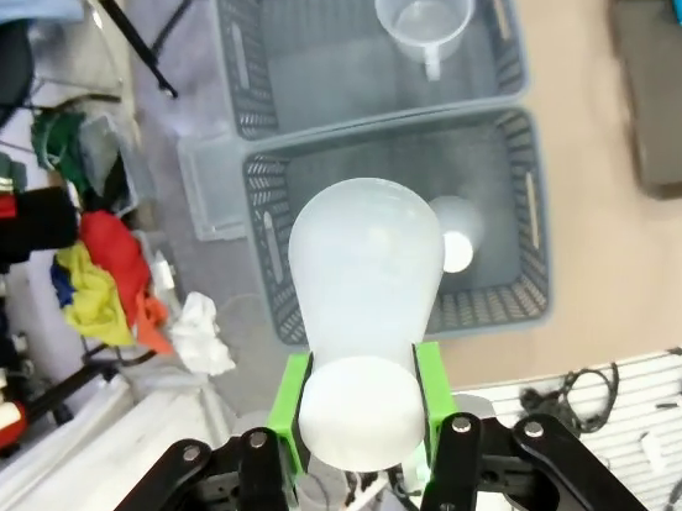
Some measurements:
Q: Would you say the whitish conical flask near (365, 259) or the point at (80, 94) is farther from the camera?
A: point at (80, 94)
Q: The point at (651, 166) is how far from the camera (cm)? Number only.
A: 47.4
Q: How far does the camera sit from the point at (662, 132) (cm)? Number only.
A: 46.0
